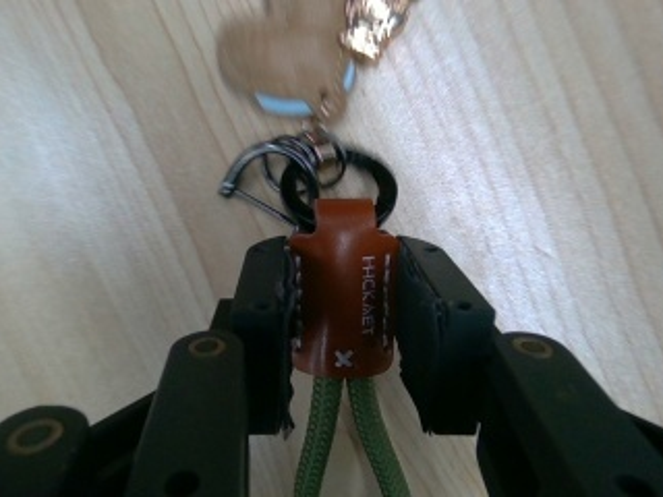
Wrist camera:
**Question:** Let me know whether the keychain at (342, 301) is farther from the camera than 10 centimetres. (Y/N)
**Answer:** N.

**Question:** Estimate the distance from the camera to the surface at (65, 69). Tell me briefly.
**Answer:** The depth is 11.4 centimetres.

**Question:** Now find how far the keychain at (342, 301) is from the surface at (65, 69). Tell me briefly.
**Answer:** Best guess: 9.7 centimetres.

